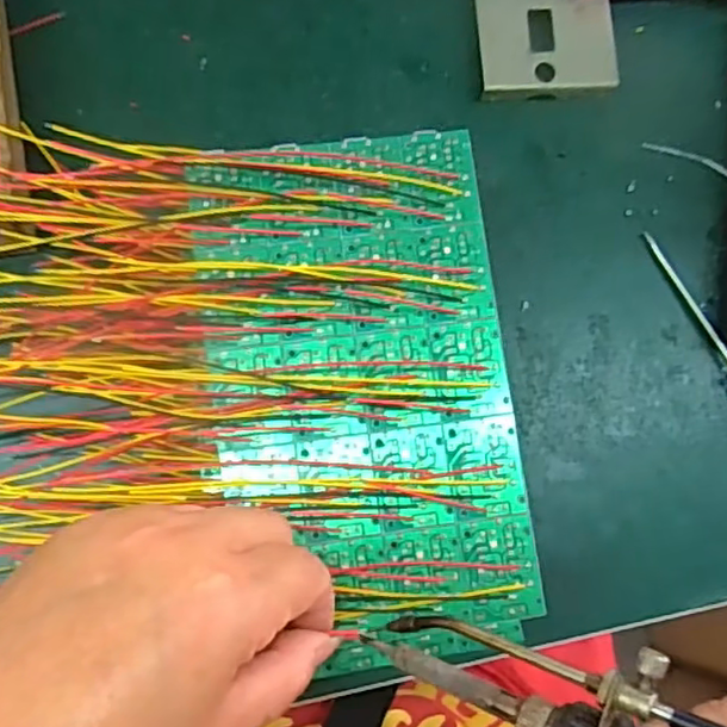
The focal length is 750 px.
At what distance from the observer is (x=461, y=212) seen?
0.276 metres

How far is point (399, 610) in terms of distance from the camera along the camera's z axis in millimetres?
244

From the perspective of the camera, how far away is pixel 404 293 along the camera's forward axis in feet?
0.883

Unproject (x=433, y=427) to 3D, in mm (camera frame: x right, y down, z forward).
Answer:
(24, 23, 259)

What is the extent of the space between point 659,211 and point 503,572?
0.659 ft

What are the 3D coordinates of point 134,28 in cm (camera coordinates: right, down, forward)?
(-10.4, -15.1, 36.2)

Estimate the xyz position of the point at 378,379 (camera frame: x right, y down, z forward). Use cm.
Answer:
(0.5, 0.6, 26.2)

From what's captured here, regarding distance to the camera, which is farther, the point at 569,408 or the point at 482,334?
the point at 569,408

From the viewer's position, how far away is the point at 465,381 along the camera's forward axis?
263 mm

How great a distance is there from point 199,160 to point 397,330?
0.091 metres

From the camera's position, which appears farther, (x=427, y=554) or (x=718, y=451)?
(x=718, y=451)

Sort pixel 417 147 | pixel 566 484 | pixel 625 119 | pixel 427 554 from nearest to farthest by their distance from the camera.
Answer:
pixel 427 554 < pixel 417 147 < pixel 566 484 < pixel 625 119

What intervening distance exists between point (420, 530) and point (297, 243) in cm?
10.9

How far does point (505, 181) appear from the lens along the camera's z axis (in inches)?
13.98

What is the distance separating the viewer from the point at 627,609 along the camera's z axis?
0.320m

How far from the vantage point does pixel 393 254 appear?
0.893 feet

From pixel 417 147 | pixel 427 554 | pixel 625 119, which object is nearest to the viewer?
pixel 427 554

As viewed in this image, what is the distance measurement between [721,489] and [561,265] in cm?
12.5

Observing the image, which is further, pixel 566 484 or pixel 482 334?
pixel 566 484

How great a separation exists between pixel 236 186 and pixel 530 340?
14.8 cm

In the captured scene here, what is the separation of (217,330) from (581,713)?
6.53 inches

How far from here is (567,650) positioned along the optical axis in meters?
0.413

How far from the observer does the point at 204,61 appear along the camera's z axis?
0.362m
